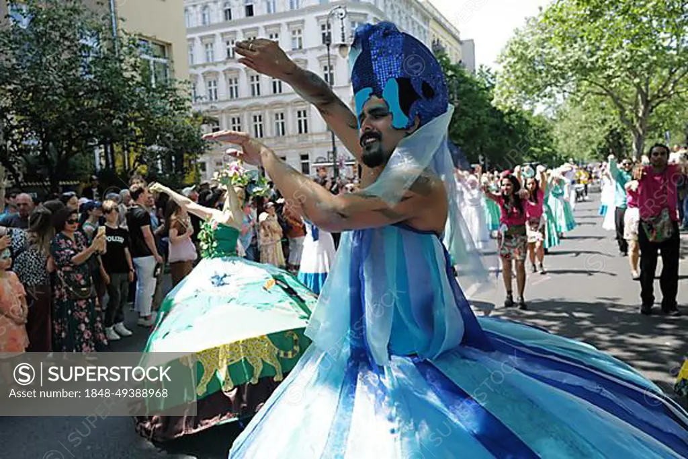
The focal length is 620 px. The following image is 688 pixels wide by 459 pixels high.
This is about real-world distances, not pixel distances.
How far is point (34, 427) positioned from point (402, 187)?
422 cm

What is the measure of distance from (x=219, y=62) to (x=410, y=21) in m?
13.4

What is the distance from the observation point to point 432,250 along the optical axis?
2113 mm

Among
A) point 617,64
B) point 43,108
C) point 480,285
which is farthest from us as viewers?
point 617,64

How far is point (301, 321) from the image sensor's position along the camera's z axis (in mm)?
4430

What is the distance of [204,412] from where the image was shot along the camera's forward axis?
4066 mm

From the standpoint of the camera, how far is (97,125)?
42.9ft

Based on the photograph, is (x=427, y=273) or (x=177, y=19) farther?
(x=177, y=19)

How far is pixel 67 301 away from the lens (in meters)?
5.81

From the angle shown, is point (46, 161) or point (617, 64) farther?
point (617, 64)

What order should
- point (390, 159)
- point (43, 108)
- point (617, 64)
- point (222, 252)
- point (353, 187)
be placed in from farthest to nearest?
point (617, 64) → point (43, 108) → point (353, 187) → point (222, 252) → point (390, 159)

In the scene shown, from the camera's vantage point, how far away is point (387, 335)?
6.65 ft

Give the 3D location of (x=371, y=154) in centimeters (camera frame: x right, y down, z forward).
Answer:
(9, -26, 212)

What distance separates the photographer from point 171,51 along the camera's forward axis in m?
21.0

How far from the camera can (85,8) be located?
43.2ft

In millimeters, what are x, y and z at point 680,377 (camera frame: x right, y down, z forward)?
(2367, 1043, 4332)

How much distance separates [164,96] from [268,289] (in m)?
11.5

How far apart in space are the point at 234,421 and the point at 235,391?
24 cm

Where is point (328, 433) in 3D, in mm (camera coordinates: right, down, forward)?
(-48, 619, 1869)

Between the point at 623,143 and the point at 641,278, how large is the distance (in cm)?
4629

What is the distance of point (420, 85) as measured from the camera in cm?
211

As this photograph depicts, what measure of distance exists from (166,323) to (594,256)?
963cm

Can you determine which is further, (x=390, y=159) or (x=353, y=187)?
(x=353, y=187)
